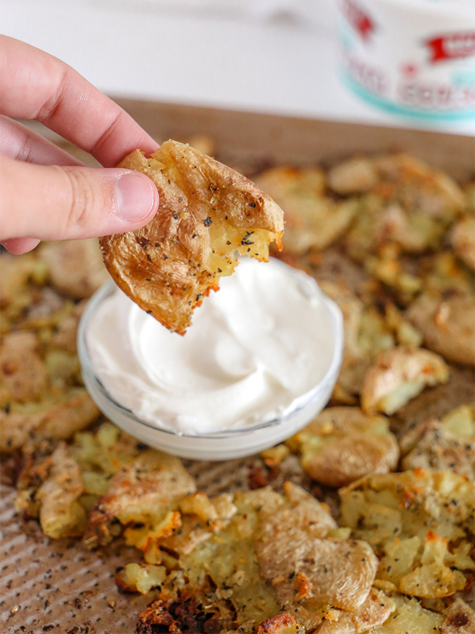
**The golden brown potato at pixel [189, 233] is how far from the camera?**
284 mm

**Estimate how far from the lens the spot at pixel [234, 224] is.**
286 mm

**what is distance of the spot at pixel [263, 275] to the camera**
344 mm

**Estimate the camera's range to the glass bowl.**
302 mm

